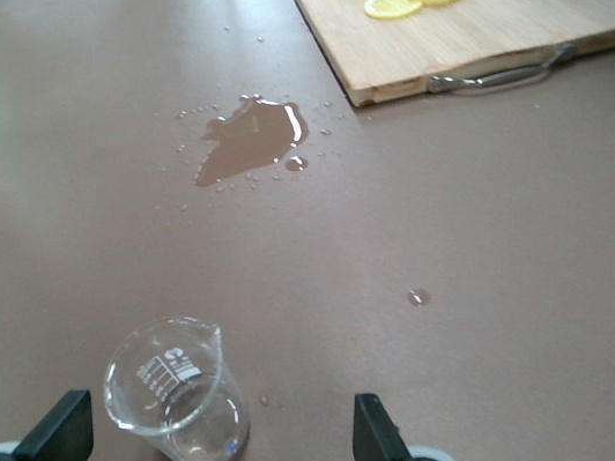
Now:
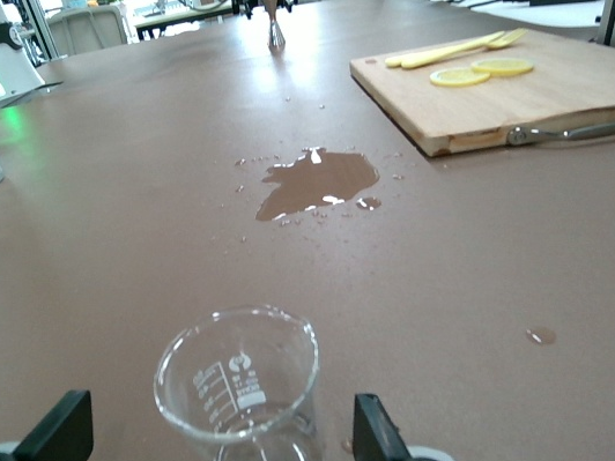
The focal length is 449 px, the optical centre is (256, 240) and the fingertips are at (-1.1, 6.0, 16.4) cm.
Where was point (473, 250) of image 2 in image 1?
[380, 214]
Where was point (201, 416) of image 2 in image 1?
[148, 395]
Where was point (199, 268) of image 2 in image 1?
[146, 241]
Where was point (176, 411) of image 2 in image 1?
[126, 401]
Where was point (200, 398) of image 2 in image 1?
[145, 383]
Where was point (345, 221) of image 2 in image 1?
[274, 185]
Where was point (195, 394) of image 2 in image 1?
[141, 382]
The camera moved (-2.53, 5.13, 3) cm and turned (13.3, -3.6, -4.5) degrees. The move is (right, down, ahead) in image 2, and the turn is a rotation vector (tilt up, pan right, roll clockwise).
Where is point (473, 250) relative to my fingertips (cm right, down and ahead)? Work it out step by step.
In image 1: (380, 214)
Lens distortion: small
With the camera's turn undone = (380, 214) rotated by (-13.3, 3.6, 4.5) degrees = (411, 331)
Disparity in y = 331 - 250 = 81 px
Pixels from centre = 331 - 240 = 91 px
Depth = (focal length · move down - pixels from centre · move ahead) / disparity = (449 · 5.13 - 91 · 3) / 81 = (2303.37 - 273) / 81 = 2030.37 / 81 = 25.1 cm
Right of the camera = (x - centre x) · depth / focal length = (473 - 256) · 25.1 / 449 = 12.1 cm
Down from the camera = (y - centre y) · depth / focal length = (250 - 240) · 25.1 / 449 = 0.6 cm
From the fingertips = (right, down, depth) - fingertips = (12.1, 0.6, 25.1) - (-1.1, 6.0, 16.4) = (13.2, -5.4, 8.7) cm
Between the fingers? no
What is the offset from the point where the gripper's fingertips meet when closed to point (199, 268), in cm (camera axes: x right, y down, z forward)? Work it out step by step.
In image 1: (146, 241)
Lens distortion: small
With the camera's turn undone = (146, 241) rotated by (-13.3, 3.6, 4.5) degrees = (169, 339)
Disparity in y = 339 - 268 = 71 px
Pixels from centre = 339 - 240 = 99 px
Depth = (focal length · move down - pixels from centre · move ahead) / disparity = (449 · 5.13 - 99 · 3) / 71 = (2303.37 - 297) / 71 = 2006.37 / 71 = 28.3 cm
Right of the camera = (x - centre x) · depth / focal length = (199 - 256) · 28.3 / 449 = -3.6 cm
Down from the camera = (y - centre y) · depth / focal length = (268 - 240) · 28.3 / 449 = 1.8 cm
From the fingertips = (right, down, depth) - fingertips = (-3.6, 1.8, 28.3) - (-1.1, 6.0, 16.4) = (-2.5, -4.2, 11.9) cm
Between the fingers? no
